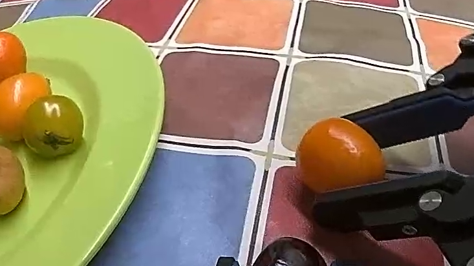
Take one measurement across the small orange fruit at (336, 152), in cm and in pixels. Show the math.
True size ~ 3.0 cm
Edge pixels: (296, 160), (378, 145)
Apparent size = sqrt((378 - 296)**2 + (160 - 145)**2) = 83 px
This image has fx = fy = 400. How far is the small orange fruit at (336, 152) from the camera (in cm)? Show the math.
Distance from the camera = focal length * true size / apparent size = 400 * 3.0 / 83 = 14.5 cm
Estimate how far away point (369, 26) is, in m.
0.246
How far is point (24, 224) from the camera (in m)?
0.141
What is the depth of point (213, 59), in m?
0.218
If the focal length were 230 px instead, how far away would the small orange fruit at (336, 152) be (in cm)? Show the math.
Distance from the camera = focal length * true size / apparent size = 230 * 3.0 / 83 = 8.3 cm
